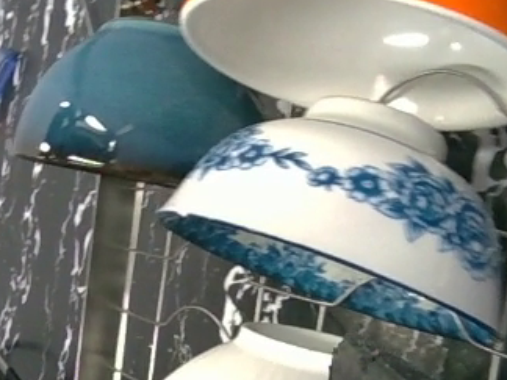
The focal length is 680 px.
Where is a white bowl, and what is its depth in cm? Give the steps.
Position in the image: (324, 199)
Endpoints: (204, 158), (498, 247)
Apparent size = sqrt((498 - 204)^2 + (247 - 158)^2) = 307 px
True size ≈ 8.9 cm
Depth = focal length * true size / apparent size = 680 * 8.9 / 307 = 19.7 cm
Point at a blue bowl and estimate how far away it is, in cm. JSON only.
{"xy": [130, 108], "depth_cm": 28.2}
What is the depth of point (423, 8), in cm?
16.8
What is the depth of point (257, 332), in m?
0.23
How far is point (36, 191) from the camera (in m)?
0.67
